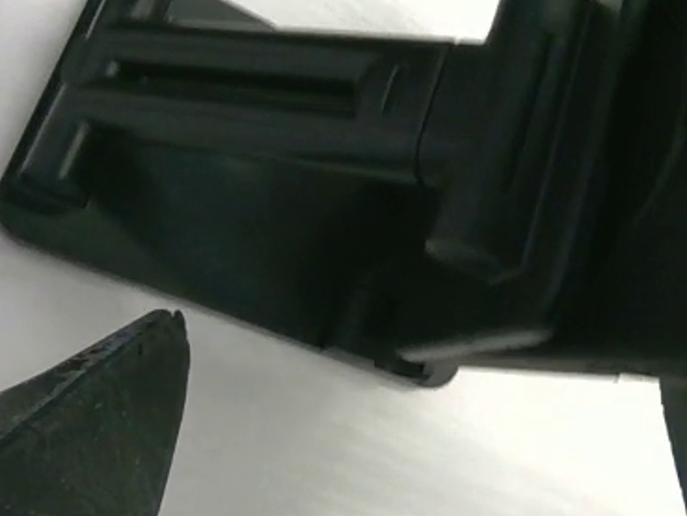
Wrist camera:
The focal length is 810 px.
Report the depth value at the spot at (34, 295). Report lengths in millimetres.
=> 179 mm
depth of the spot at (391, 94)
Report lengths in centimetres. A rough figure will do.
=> 13 cm
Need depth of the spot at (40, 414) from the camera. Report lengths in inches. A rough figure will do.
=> 4 in
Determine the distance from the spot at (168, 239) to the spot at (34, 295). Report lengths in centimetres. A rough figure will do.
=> 3 cm
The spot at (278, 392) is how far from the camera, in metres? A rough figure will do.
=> 0.20 m
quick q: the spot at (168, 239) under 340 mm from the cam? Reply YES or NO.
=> YES
